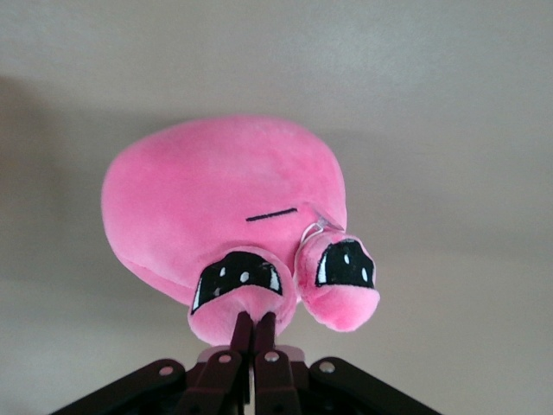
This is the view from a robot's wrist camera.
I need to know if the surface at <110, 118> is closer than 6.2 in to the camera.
no
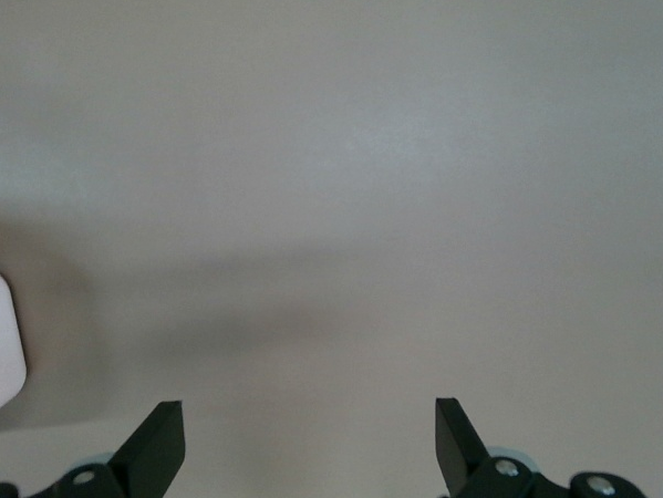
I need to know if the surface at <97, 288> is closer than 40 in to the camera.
yes
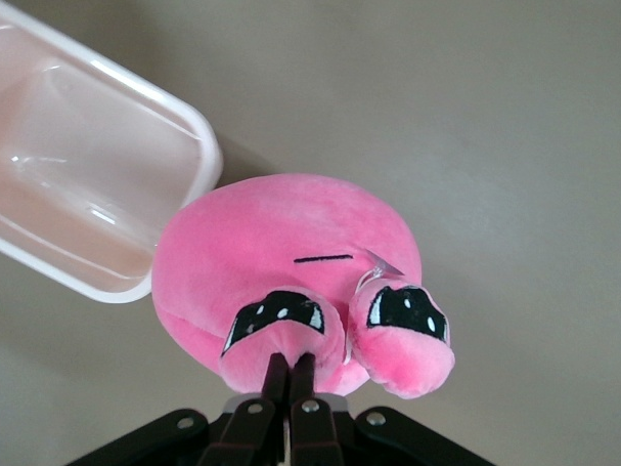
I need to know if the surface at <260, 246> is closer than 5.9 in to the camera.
no
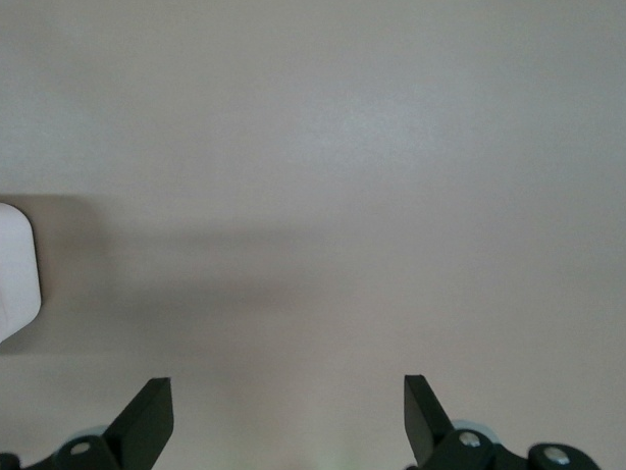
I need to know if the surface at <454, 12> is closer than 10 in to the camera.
no
